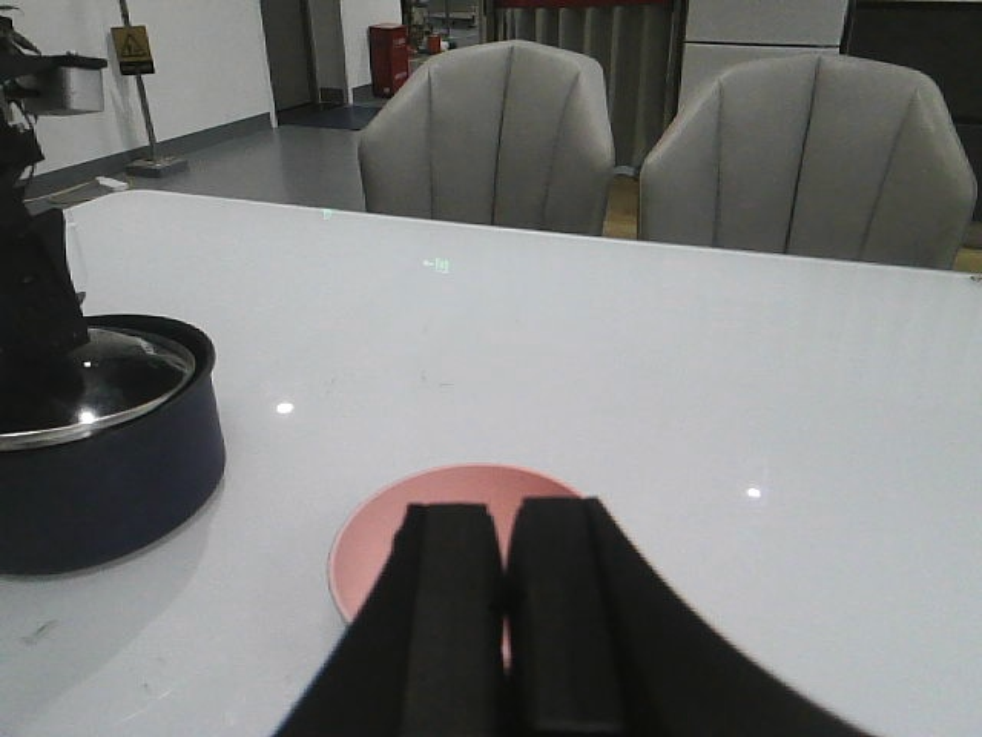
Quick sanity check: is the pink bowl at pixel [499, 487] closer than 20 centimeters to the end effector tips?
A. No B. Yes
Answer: A. No
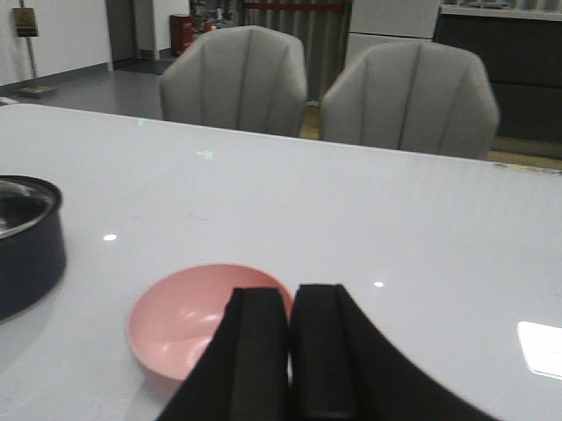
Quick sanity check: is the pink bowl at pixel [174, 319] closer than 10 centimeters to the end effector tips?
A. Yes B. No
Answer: B. No
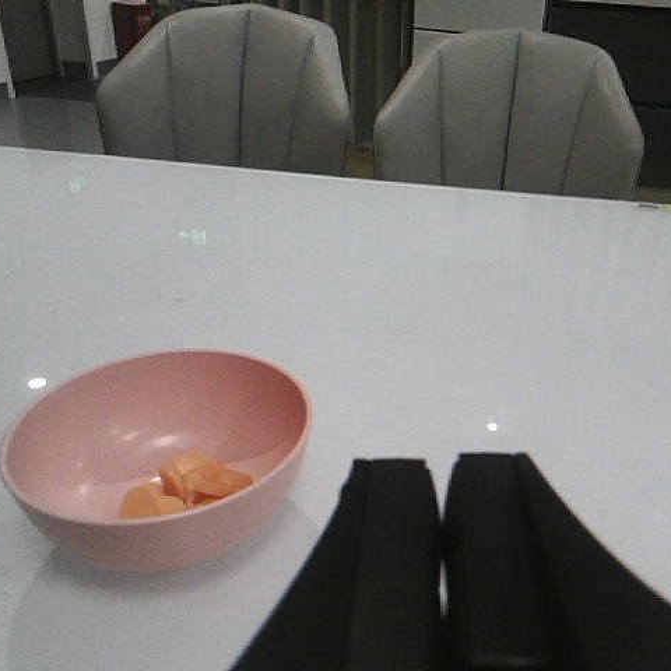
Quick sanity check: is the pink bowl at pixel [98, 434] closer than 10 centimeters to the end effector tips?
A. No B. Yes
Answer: A. No
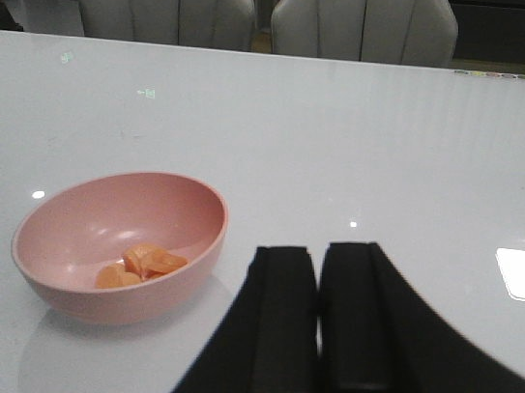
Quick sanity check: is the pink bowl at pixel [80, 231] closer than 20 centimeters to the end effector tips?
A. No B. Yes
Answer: A. No
